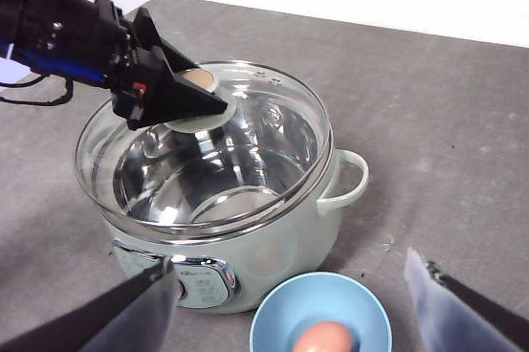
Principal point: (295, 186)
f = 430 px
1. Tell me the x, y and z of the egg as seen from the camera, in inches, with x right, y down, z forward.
(0.9, 5.6, 14.8)
